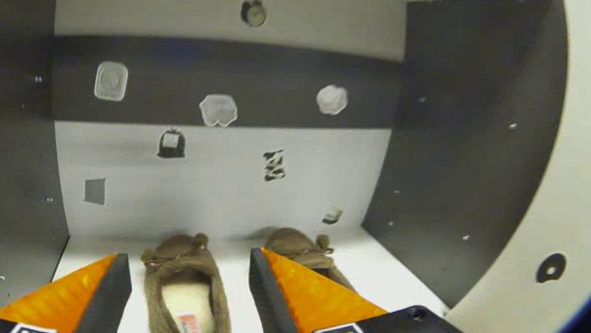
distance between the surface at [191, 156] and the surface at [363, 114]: 27.2 centimeters
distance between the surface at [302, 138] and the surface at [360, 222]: 24.6 centimeters
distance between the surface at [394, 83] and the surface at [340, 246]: 31.4 centimeters
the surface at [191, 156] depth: 40.0 centimeters
